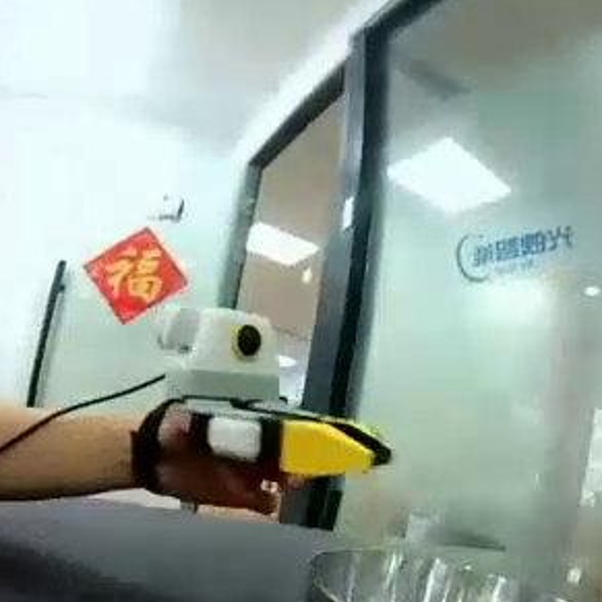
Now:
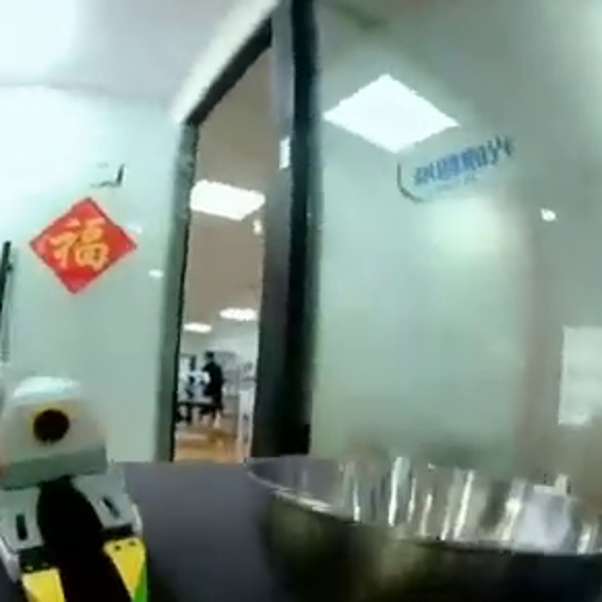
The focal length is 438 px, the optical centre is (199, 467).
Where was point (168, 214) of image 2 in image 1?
[224, 254]
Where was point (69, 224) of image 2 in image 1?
[125, 252]
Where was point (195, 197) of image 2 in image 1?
[252, 240]
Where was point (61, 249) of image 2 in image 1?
[115, 276]
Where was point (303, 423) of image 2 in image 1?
[337, 483]
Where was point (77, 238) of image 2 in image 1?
[132, 268]
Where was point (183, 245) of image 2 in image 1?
[235, 287]
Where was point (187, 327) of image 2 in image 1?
hidden
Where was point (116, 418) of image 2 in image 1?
hidden
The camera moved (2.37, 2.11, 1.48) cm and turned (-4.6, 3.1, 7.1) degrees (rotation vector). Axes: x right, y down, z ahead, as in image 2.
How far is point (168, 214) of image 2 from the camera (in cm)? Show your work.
Same point in image 1: (224, 254)
Lens distortion: too large to triangulate
Depth: about 174.4 cm
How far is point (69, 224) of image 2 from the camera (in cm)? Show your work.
Same point in image 1: (125, 252)
Lens distortion: too large to triangulate
Depth: about 167.4 cm
